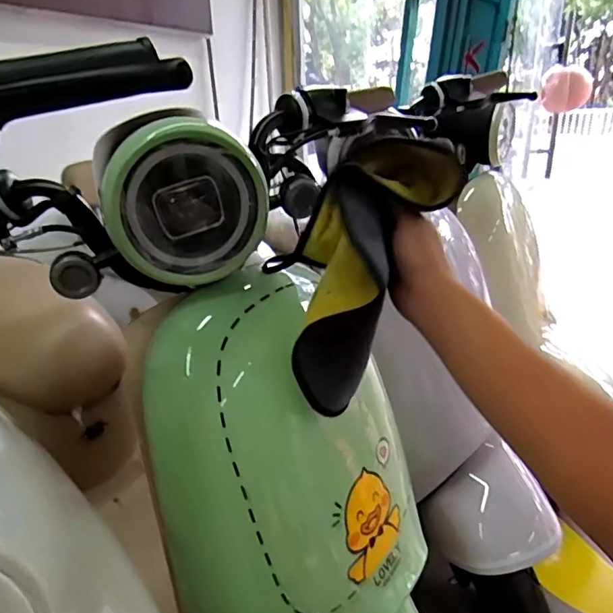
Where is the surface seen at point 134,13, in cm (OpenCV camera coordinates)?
(-69.1, -117.3, 210.9)

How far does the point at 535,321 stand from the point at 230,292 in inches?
40.61

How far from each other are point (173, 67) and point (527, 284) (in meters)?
1.232

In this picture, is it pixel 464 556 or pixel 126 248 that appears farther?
pixel 464 556

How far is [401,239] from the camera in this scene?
0.465 meters

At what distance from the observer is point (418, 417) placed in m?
0.953

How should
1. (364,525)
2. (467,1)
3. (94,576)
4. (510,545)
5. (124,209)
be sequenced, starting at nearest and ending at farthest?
1. (94,576)
2. (124,209)
3. (364,525)
4. (510,545)
5. (467,1)

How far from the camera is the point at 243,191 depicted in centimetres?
49.4

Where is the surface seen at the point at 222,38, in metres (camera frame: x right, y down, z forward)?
(-0.419, -1.338, 2.625)

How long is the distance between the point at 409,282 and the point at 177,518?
13.34 inches

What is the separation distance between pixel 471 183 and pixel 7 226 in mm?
1112

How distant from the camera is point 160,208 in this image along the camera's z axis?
0.519 metres

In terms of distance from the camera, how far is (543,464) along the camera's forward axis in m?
0.393

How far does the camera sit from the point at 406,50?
2.357 m

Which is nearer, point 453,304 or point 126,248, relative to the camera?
point 453,304

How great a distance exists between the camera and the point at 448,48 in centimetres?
229.9

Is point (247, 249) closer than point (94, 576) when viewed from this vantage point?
No

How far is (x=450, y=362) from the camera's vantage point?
17.34 inches

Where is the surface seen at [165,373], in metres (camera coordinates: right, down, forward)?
(-0.145, 0.069, 0.517)

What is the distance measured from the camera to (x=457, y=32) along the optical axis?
7.308ft

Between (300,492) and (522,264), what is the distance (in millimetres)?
970

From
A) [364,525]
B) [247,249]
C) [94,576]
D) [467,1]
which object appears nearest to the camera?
[94,576]

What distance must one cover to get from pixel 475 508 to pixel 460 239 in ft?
1.704
